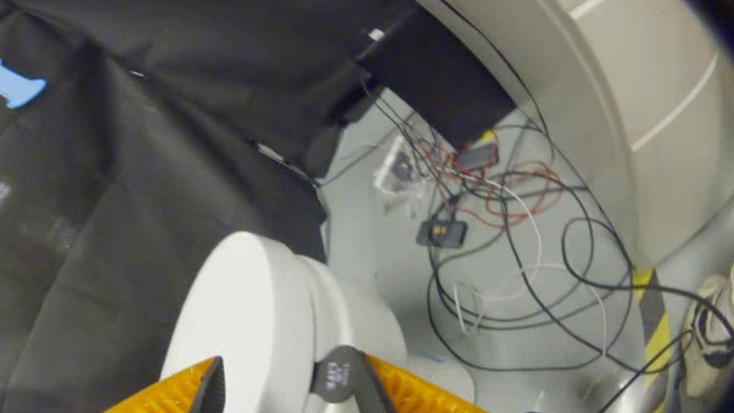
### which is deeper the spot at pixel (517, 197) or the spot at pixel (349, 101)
spot at pixel (349, 101)

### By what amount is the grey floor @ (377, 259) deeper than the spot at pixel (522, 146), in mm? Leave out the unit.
187

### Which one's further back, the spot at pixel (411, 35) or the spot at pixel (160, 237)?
spot at pixel (160, 237)

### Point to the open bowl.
No open bowl in this image

